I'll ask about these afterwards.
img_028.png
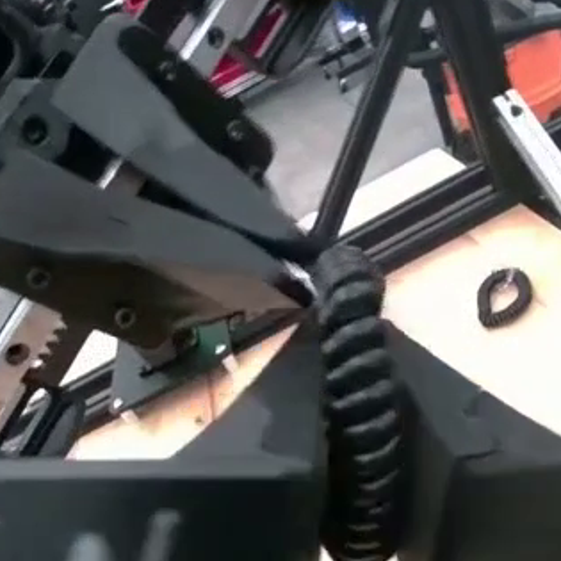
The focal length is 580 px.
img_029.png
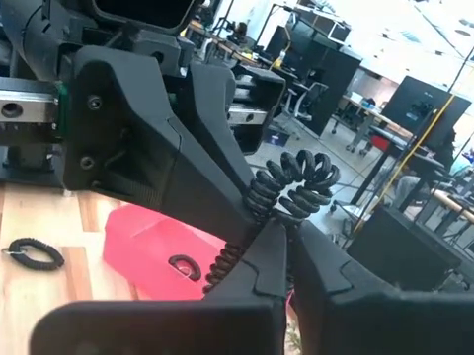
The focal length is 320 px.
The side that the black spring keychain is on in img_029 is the left.
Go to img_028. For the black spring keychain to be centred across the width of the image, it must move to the left.
